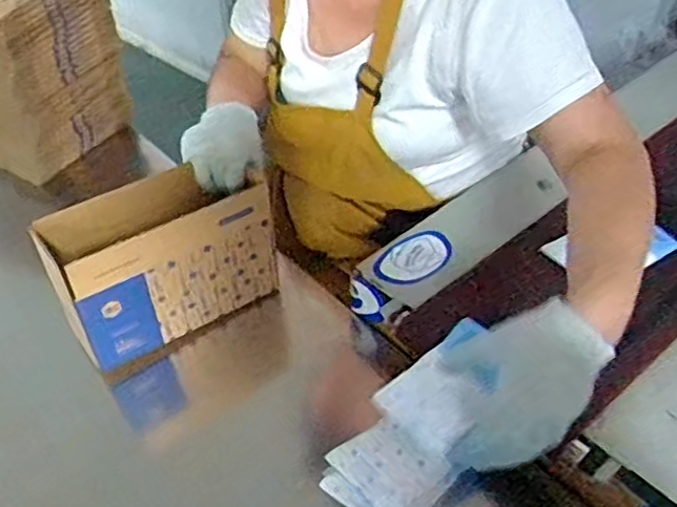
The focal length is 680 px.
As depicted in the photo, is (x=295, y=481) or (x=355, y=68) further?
(x=295, y=481)

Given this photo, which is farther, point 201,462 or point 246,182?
point 201,462

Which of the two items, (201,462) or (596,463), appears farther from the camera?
(201,462)

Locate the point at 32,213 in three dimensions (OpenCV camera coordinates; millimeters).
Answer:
(-481, -63, 1042)

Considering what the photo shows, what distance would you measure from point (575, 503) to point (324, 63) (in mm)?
560

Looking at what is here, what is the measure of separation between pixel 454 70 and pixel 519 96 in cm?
7.5

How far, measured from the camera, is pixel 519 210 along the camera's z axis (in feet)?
3.224

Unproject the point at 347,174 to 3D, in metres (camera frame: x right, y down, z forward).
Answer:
(0.011, -0.105, 0.908)

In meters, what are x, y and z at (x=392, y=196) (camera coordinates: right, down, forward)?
(0.071, -0.076, 0.914)

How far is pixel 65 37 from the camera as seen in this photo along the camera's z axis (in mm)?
983

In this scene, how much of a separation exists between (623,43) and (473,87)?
0.873 metres

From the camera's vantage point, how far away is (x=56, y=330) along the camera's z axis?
3.038 ft

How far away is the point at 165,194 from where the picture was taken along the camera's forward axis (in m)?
0.786

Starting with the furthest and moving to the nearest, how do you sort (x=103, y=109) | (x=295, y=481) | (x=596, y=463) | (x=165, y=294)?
1. (x=103, y=109)
2. (x=295, y=481)
3. (x=165, y=294)
4. (x=596, y=463)

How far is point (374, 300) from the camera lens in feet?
2.636

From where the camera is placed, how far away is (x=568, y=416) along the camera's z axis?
23.04 inches

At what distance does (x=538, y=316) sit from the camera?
54.0 cm

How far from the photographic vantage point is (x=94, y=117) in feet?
3.572

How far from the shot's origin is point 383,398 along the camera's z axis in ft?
2.163

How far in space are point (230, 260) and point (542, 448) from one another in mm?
392

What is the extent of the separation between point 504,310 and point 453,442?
149 mm

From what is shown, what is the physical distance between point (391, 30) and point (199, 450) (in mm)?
625

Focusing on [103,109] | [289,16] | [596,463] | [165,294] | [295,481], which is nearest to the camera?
[596,463]
